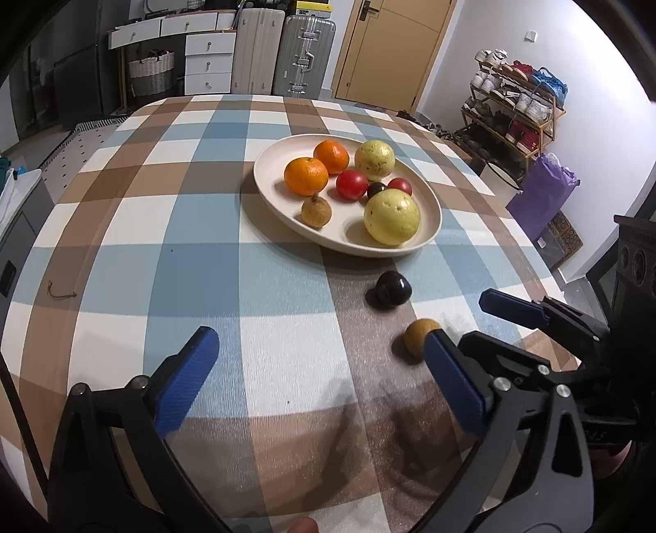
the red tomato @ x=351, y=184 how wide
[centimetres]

3.6 centimeters, roughly.

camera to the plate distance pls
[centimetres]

29.3 centimeters, roughly.

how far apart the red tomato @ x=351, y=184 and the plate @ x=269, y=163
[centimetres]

I get 10.4 centimeters.

